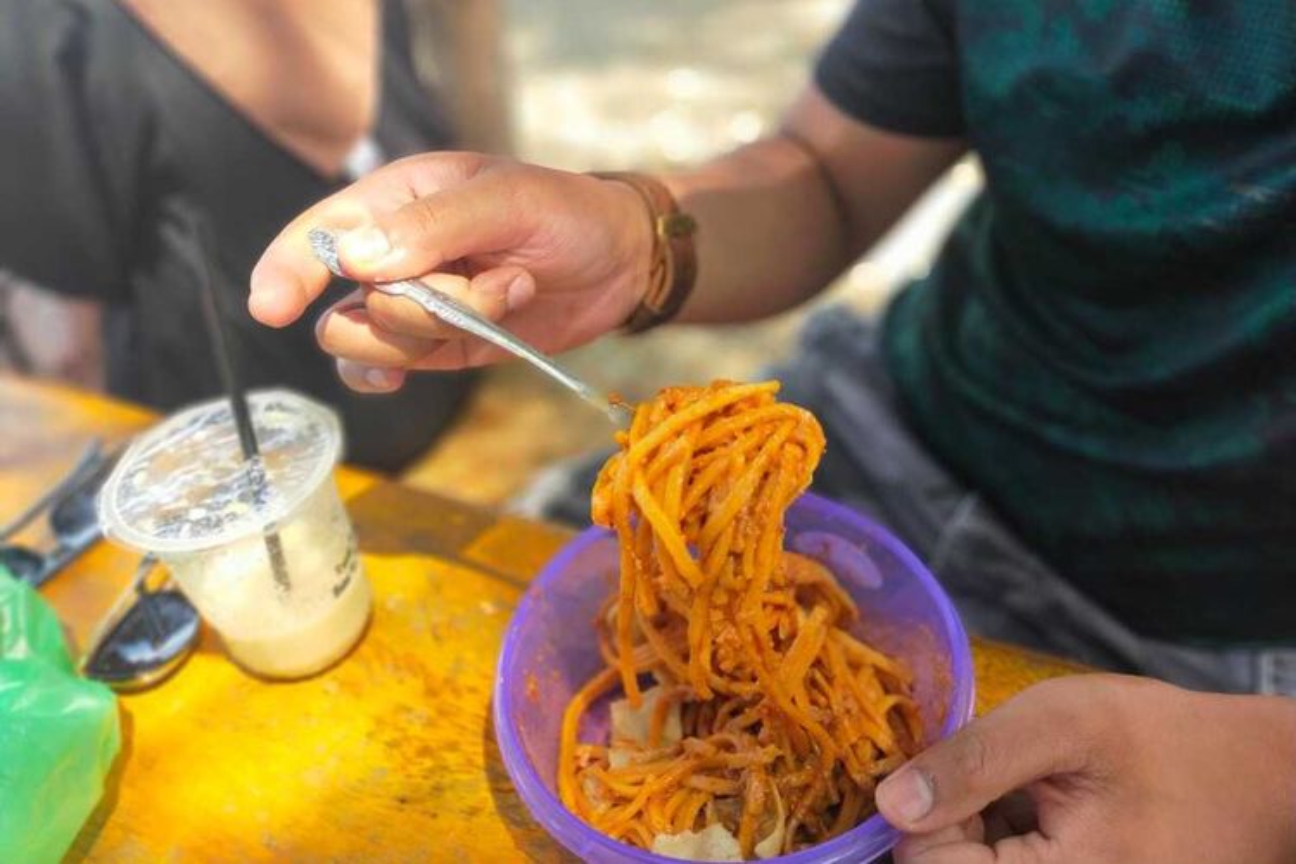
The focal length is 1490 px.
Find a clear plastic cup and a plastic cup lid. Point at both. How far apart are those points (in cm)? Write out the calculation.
Clear plastic cup: pixel (237, 522), depth ≈ 53.6 cm
Plastic cup lid: pixel (216, 474), depth ≈ 56.1 cm
Difference across the image ≈ 2.2 cm
Depth difference = 56.1 − 53.6 = 2.5 cm
Total distance = √(difference across the image² + depth difference²) = √(2.2² + 2.5²) = 3.3 cm
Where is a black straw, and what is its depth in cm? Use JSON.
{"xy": [235, 394], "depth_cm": 55.6}
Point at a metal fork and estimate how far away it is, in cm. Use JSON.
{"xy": [472, 325], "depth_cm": 51.0}
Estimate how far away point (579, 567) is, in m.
0.568
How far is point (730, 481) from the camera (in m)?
0.504
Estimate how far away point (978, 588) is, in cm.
66.8
